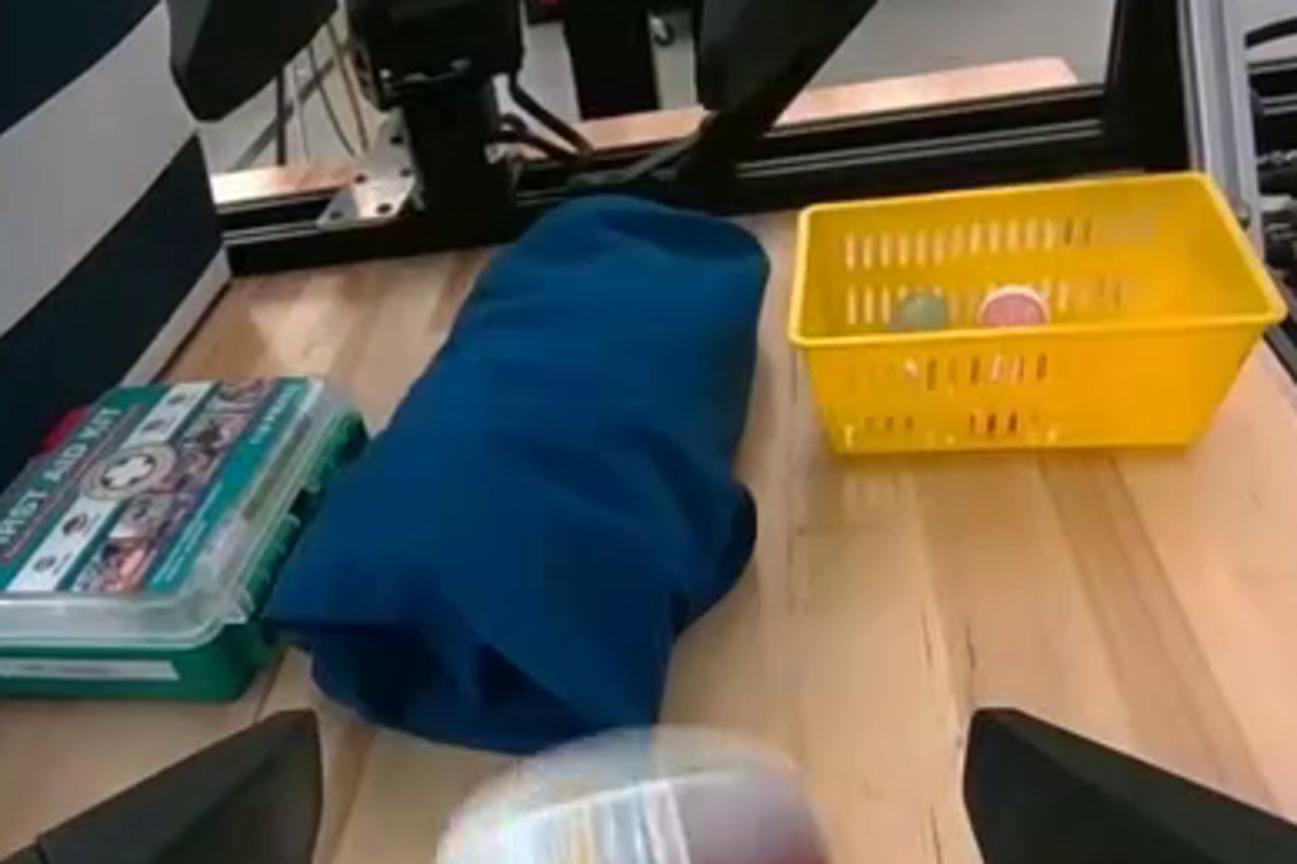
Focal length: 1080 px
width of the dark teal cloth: 12.2 centimetres
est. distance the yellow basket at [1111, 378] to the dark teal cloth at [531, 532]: 20.4 centimetres
